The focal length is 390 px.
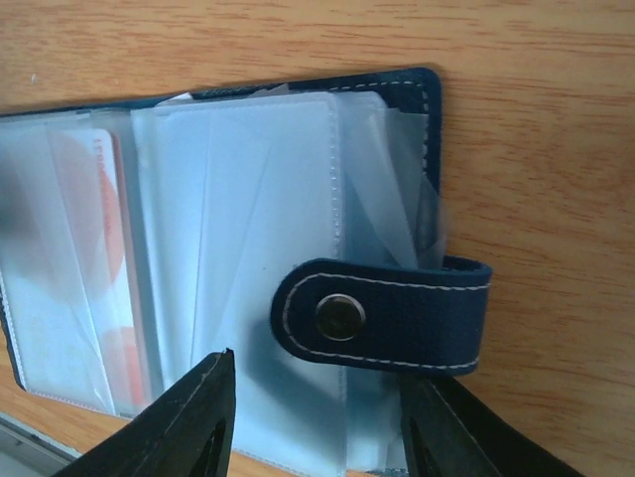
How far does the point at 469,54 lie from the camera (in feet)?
0.263

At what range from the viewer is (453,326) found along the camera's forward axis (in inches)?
2.82

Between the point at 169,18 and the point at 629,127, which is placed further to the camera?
the point at 169,18

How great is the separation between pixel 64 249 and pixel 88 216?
17 mm

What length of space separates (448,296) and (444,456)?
2.7cm

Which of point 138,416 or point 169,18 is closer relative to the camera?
point 138,416

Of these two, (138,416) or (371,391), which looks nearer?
(138,416)

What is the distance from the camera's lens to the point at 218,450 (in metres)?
0.082

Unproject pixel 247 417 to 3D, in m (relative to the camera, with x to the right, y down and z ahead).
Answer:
(-0.018, 0.050, 0.106)

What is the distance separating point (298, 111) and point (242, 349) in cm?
6.1

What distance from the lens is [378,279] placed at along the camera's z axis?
73 millimetres

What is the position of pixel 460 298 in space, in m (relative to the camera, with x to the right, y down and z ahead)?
(0.027, 0.011, 0.071)

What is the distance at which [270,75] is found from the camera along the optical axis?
3.79 inches

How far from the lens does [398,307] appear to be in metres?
0.073

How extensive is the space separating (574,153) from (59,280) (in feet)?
0.477

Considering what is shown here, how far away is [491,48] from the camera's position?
0.258 ft

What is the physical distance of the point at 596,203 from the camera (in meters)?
0.078

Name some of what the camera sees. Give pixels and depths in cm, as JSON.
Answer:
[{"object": "red-and-white credit card", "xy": [111, 219], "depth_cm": 11.0}]
